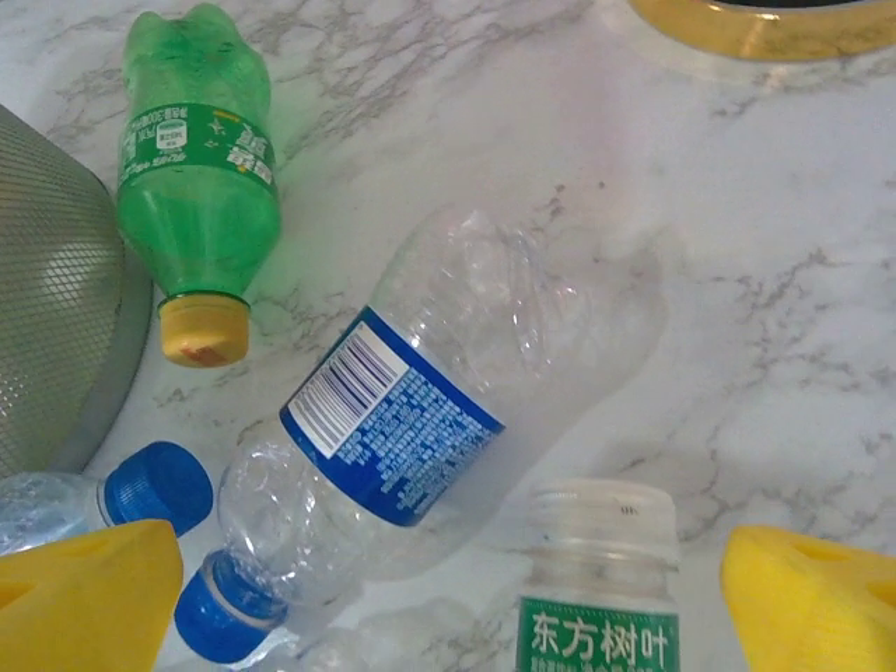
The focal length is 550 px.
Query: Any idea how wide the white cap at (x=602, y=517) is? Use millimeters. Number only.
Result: 17
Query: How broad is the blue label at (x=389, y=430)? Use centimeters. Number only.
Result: 5.1
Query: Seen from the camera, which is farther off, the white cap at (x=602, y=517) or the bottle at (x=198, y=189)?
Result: bottle
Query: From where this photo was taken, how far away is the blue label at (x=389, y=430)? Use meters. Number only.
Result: 0.146
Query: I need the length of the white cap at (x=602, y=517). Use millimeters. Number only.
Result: 35
